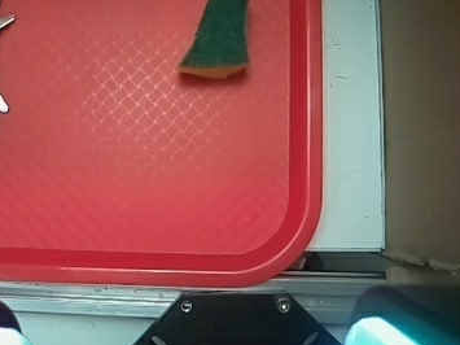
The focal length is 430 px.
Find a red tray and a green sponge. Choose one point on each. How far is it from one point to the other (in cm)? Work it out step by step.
Red tray: at (134, 171), depth ≈ 28.0 cm
Green sponge: at (217, 55), depth ≈ 25.6 cm
Gap across the image ≈ 8.7 cm
Depth gap = 28.0 − 25.6 = 2.4 cm
Total distance = √(gap across the image² + depth gap²) = √(8.7² + 2.4²) = 9.0 cm
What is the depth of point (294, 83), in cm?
27.9
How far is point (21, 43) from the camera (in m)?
0.29
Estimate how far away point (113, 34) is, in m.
0.29
